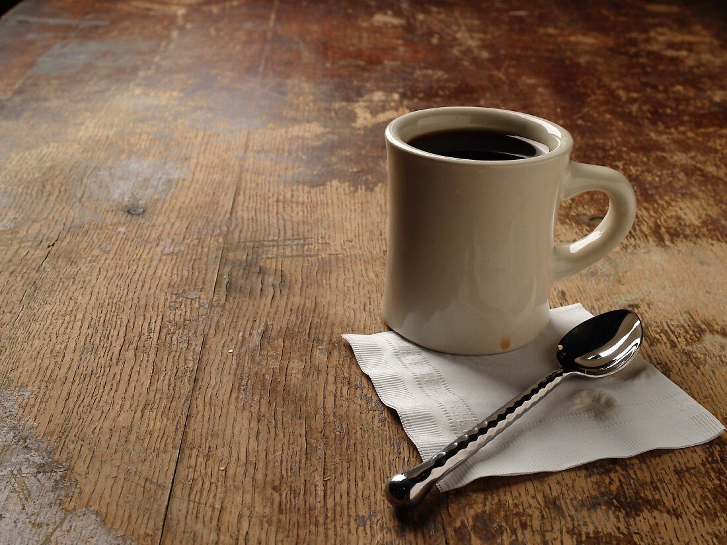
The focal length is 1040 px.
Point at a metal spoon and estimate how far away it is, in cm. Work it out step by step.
Position in the image: (573, 358)
Endpoints: (390, 502), (637, 317)
Size in pixels = sqrt((637 - 390)**2 + (502 - 317)**2) = 309 px
True size ~ 13.5 cm
Depth = focal length * true size / size in pixels = 1040 * 13.5 / 309 = 45.4 cm
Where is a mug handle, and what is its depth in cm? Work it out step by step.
Position in the image: (605, 227)
Endpoints: (559, 281), (611, 169)
Size in pixels = sqrt((611 - 559)**2 + (281 - 169)**2) = 123 px
True size ~ 5.7 cm
Depth = focal length * true size / size in pixels = 1040 * 5.7 / 123 = 48.2 cm
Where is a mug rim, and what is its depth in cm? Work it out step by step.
Position in the image: (455, 110)
Endpoints: (386, 129), (572, 141)
Size in pixels = sqrt((572 - 386)**2 + (141 - 129)**2) = 186 px
True size ~ 8.1 cm
Depth = focal length * true size / size in pixels = 1040 * 8.1 / 186 = 45.3 cm
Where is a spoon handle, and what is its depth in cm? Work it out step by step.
Position in the image: (466, 444)
Endpoints: (389, 501), (572, 371)
Size in pixels = sqrt((572 - 389)**2 + (501 - 371)**2) = 224 px
True size ~ 8.6 cm
Depth = focal length * true size / size in pixels = 1040 * 8.6 / 224 = 39.9 cm
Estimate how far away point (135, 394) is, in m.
0.444
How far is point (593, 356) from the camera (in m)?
0.457
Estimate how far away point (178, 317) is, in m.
0.496
